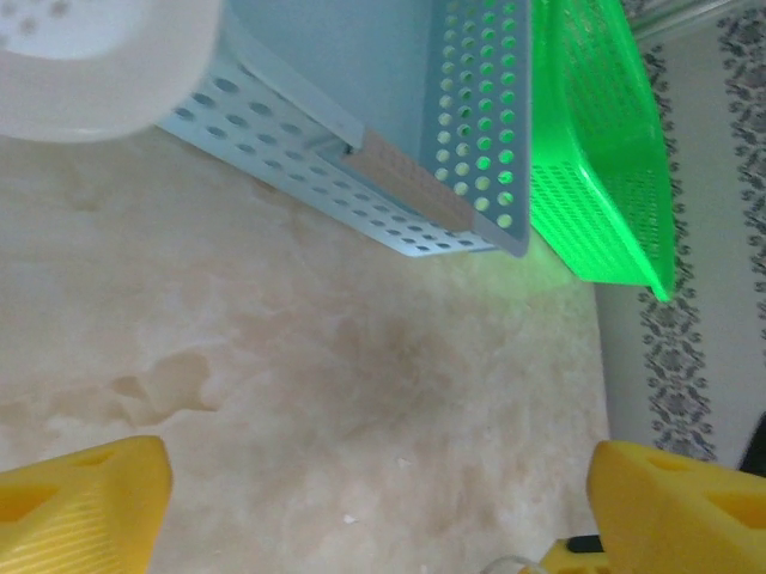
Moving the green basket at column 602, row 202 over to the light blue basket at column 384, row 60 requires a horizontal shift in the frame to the left.
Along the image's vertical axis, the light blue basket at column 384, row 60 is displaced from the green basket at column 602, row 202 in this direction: up.
